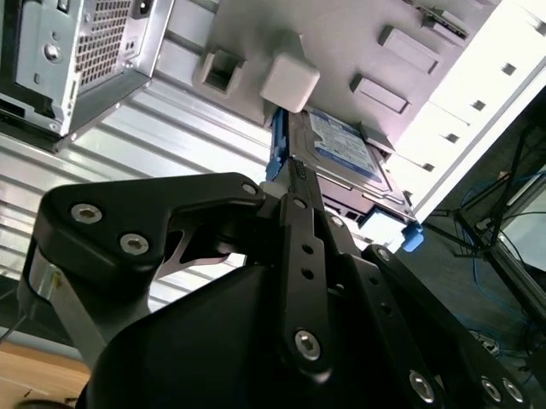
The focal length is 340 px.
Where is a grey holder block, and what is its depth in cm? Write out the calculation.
Pixel: (397, 42)
Opposite edges: (382, 32), (436, 66)
Span in pixels = √((436 − 382)² + (66 − 32)²) = 64 px
Physical span ≈ 6.0 cm
Distance from the camera = focal length × physical span ÷ span in pixels = 340 × 6.0 ÷ 64 = 31.9 cm
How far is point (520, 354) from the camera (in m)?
1.90
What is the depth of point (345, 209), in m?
0.23
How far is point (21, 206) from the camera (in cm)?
42.1
